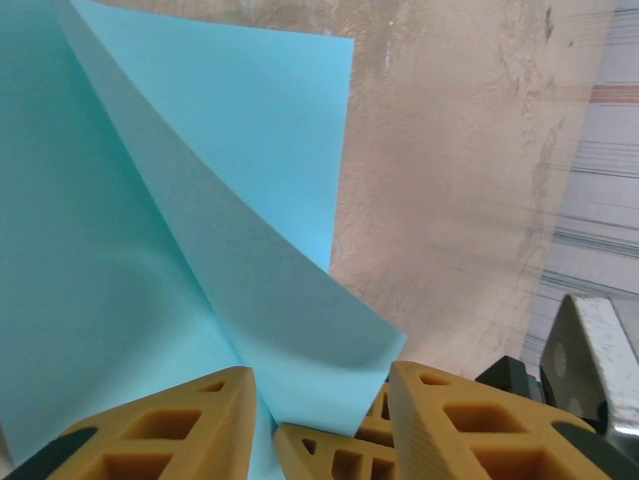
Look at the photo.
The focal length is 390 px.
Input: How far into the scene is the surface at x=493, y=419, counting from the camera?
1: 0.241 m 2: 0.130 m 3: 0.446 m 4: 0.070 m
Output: 4
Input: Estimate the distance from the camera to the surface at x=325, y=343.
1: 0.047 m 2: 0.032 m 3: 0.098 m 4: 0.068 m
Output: 3
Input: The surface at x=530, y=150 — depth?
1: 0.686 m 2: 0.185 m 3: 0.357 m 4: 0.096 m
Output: 3
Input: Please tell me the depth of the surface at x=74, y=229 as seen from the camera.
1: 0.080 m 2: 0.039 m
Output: 1
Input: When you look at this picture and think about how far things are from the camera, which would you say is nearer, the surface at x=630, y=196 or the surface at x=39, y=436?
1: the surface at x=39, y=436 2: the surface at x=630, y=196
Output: 1
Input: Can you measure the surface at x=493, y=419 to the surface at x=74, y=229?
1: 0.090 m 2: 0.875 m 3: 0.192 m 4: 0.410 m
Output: 1
